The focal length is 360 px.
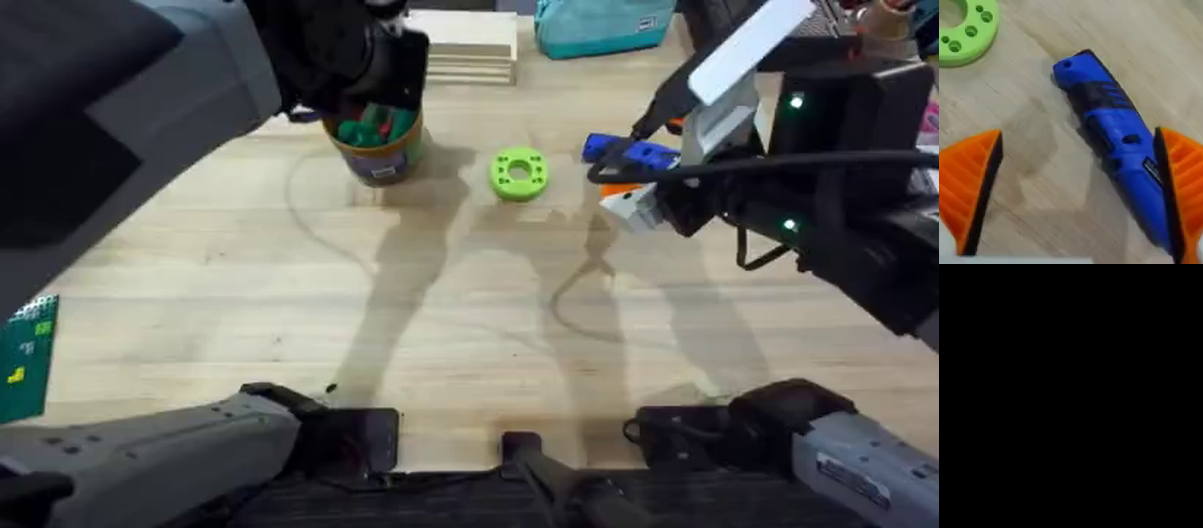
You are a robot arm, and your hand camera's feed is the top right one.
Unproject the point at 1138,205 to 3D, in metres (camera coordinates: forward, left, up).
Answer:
(0.307, -0.056, -0.061)

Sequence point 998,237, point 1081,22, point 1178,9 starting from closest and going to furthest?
1. point 998,237
2. point 1081,22
3. point 1178,9

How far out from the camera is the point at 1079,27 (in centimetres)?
35.3

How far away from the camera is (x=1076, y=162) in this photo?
32.7cm

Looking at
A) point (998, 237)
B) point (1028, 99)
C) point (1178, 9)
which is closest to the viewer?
point (998, 237)

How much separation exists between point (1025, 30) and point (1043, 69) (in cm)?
4.0

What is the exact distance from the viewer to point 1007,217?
0.973 feet

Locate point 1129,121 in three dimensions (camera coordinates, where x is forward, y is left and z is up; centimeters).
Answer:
(30.9, -5.0, 0.9)

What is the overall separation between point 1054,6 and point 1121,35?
0.074 m

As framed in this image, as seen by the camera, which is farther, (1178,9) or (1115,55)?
(1178,9)

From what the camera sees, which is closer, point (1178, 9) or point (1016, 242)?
point (1016, 242)

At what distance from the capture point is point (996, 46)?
0.319m

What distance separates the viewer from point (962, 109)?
0.979ft

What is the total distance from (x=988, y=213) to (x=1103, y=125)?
0.387ft

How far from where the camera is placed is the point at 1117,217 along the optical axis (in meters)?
0.332

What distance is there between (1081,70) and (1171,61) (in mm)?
130

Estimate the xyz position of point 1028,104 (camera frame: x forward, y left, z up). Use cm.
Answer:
(32.0, 3.8, 2.5)

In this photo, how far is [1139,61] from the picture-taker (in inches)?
14.66

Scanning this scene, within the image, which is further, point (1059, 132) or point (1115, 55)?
point (1115, 55)

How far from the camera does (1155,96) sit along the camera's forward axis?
37.2 cm

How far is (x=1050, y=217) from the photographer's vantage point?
12.18 inches

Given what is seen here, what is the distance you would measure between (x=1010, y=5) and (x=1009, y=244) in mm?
210

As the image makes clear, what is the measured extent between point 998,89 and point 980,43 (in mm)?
42
